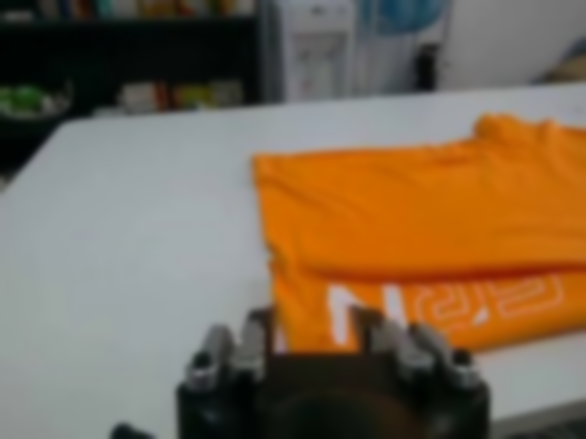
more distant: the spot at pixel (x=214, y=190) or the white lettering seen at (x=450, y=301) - The spot at pixel (x=214, y=190)
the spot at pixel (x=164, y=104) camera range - 71.1 inches
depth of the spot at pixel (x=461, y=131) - 23.0 inches
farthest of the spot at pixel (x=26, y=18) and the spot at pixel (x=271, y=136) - The spot at pixel (x=26, y=18)
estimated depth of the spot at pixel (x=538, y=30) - 82.5 inches
